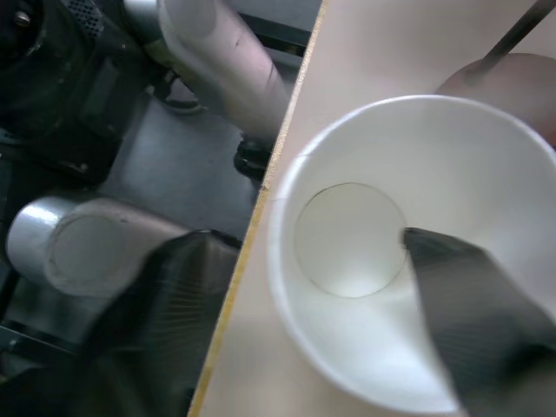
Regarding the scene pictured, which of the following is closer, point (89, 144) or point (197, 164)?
point (89, 144)

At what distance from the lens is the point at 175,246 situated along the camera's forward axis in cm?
8.2

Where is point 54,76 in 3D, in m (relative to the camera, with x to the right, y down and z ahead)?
(-0.151, -0.091, 0.233)

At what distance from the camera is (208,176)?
95.4cm

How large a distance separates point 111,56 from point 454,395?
29.7 centimetres

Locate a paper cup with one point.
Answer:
(360, 248)

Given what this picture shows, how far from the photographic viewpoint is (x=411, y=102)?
0.299 ft

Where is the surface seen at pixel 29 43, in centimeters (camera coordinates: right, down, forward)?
(-15.1, -10.3, 20.9)

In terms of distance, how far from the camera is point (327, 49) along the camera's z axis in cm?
17.7

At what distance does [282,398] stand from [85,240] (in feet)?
0.72

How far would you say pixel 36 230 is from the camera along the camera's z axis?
0.873ft

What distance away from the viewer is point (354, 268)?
14.6cm

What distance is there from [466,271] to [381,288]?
0.242 ft

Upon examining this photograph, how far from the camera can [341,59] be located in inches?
6.94

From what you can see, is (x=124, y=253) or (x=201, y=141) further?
(x=201, y=141)

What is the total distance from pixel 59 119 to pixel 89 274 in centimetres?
12.8

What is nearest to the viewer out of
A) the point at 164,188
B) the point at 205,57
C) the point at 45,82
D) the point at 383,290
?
the point at 383,290

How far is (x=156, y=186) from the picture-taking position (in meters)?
0.96
